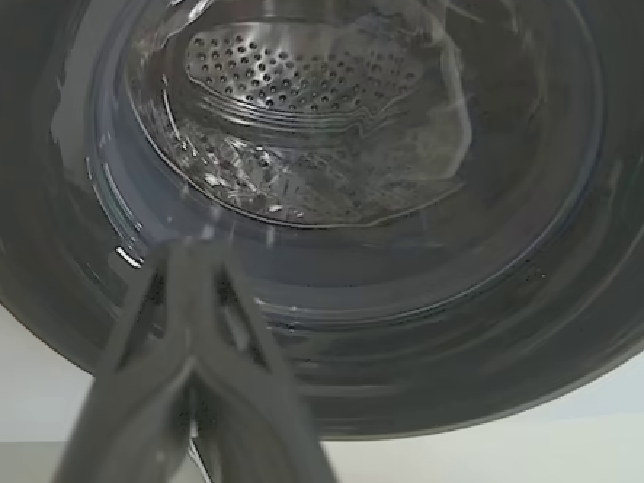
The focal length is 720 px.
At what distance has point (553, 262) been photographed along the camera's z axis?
1.601 feet

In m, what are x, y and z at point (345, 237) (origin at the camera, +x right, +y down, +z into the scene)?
(0.016, -0.004, 0.546)

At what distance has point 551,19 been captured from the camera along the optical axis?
15.56 inches

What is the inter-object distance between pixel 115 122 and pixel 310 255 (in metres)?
0.183

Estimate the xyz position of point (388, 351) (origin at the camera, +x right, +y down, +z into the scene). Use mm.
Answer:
(45, 77, 543)

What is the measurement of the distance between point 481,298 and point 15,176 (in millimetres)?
321

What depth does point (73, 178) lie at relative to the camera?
44.8 cm

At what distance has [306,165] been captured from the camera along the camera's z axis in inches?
20.05

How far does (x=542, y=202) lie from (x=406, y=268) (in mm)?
108

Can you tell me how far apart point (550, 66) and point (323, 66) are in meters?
0.131

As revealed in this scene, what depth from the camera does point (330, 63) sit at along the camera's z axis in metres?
0.453

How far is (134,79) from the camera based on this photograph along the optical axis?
1.412 feet

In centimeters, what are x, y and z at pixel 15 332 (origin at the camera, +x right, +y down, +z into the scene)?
(-25.3, 7.7, 57.2)

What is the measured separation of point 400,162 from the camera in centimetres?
50.4

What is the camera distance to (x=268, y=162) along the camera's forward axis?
1.660 ft

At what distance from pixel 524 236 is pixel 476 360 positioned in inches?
3.81

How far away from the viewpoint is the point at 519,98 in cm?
44.6

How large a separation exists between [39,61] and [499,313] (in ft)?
1.117
